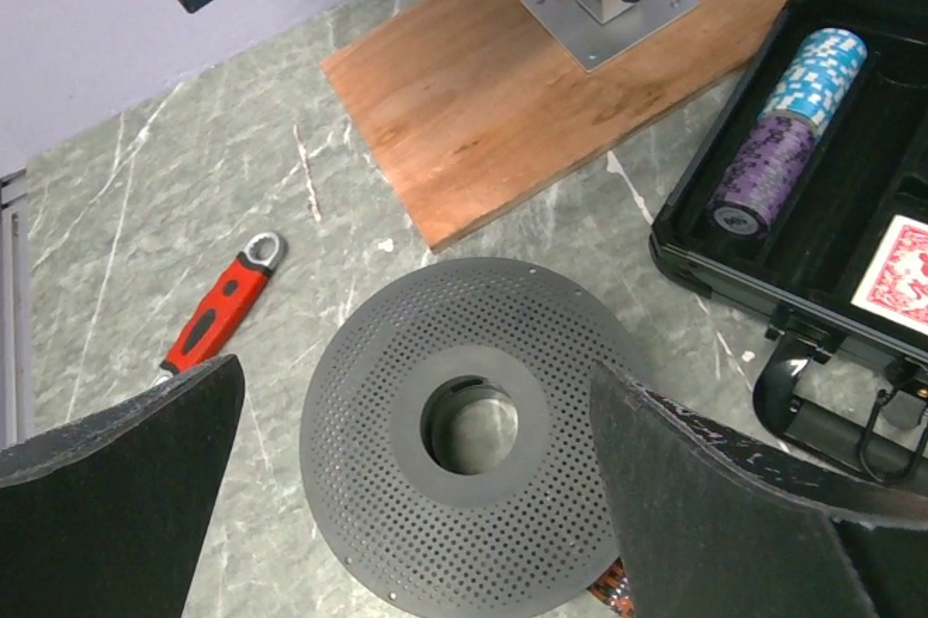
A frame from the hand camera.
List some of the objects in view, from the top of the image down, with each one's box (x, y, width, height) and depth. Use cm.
- purple poker chip: [709, 115, 107, 122]; 35.8 cm
- red wrench: [160, 232, 127, 143]; 46.4 cm

